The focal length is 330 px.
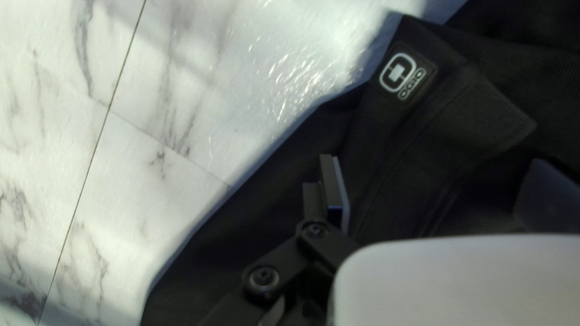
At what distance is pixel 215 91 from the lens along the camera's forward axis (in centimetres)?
18.5

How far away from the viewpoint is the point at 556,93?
12.7 centimetres

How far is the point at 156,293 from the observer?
0.305 meters

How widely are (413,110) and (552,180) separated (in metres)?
0.059

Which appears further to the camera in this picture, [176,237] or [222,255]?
[176,237]

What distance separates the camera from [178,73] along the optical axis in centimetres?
18.2

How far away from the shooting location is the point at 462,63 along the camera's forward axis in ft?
0.428

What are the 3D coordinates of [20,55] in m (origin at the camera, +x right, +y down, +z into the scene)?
(-0.162, -0.069, 0.195)

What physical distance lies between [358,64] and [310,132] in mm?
43

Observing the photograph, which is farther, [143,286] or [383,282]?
[143,286]

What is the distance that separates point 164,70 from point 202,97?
25mm

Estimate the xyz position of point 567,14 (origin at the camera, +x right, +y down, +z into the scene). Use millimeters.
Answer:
(100, -56, 117)

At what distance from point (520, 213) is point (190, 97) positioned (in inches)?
7.02

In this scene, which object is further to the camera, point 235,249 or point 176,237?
point 176,237

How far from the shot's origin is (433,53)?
13.5 cm

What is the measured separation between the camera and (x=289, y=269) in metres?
0.095

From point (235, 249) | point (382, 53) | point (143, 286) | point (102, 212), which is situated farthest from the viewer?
point (143, 286)

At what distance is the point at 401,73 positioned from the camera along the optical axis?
0.141 metres

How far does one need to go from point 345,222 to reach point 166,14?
137mm

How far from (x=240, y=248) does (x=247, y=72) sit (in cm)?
12.7

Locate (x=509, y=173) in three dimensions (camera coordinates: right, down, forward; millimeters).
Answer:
(97, 1, 146)

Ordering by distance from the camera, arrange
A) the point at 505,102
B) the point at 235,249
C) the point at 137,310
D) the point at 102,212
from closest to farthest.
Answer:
the point at 505,102 → the point at 235,249 → the point at 102,212 → the point at 137,310

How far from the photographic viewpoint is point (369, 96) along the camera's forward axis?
15.3cm
